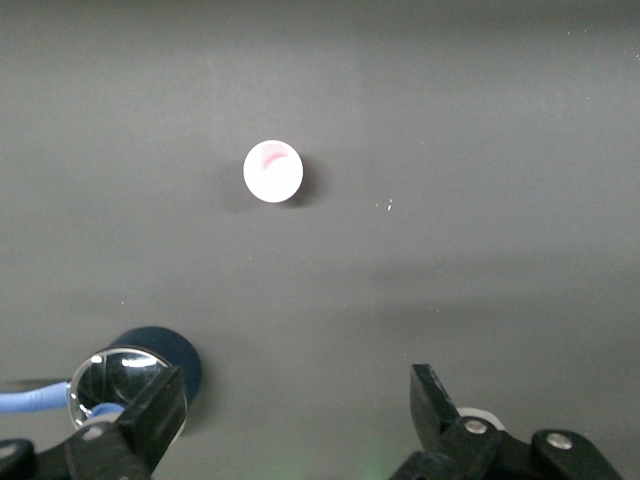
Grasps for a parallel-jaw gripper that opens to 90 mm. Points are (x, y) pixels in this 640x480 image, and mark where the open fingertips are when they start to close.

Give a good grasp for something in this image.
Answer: [[272, 137], [281, 203]]

